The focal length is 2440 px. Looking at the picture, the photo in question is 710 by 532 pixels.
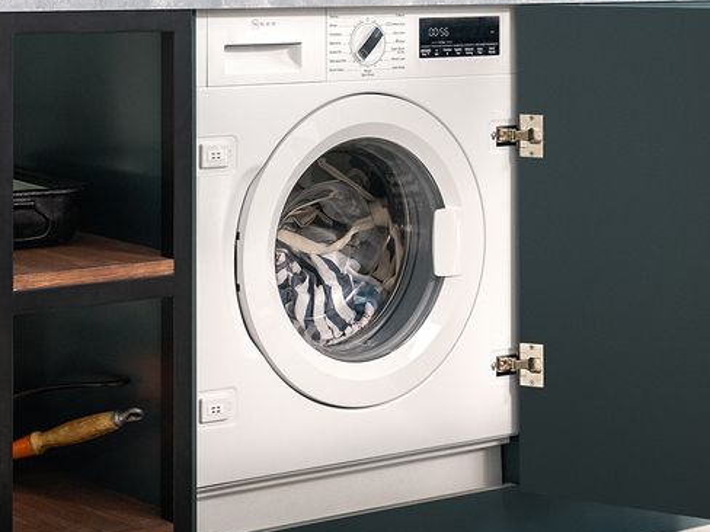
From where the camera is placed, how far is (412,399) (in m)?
4.10

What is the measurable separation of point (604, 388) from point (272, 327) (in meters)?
0.56

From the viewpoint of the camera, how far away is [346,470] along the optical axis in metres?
4.06

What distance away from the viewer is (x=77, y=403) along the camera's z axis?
3.99m

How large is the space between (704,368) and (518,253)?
483mm

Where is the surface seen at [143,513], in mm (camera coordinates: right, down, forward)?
(-330, 387, 3804)

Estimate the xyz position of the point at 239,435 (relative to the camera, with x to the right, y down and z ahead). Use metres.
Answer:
(-0.18, 0.27, 3.84)

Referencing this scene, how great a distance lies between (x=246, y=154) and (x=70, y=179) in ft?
1.13

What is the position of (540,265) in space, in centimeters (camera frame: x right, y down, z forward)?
(31, 0, 407)

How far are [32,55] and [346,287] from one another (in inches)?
25.7

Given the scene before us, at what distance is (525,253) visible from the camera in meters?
4.10

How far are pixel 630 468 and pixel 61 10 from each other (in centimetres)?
122

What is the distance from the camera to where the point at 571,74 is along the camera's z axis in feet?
13.0

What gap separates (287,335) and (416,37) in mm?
544

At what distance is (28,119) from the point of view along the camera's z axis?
13.4 ft

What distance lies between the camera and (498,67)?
4.13 meters

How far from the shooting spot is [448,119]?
4069mm

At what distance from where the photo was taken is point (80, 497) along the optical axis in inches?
154
